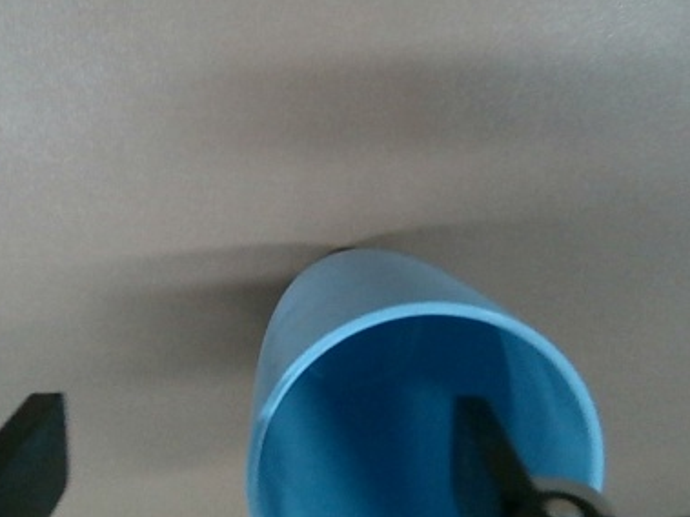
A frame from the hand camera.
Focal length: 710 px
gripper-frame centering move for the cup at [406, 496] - right by 3.8cm, then down by 2.4cm
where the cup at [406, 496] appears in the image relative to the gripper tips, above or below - below
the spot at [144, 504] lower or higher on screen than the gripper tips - lower
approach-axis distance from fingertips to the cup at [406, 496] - 1.9cm
